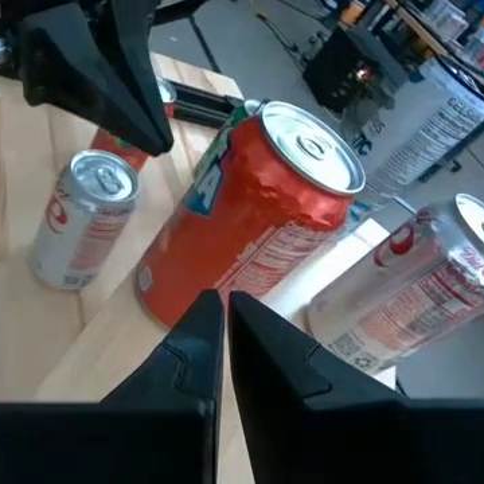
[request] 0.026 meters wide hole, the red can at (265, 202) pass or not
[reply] No.
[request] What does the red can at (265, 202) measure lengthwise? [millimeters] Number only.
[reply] 129
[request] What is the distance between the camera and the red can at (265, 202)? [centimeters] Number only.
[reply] 17.5
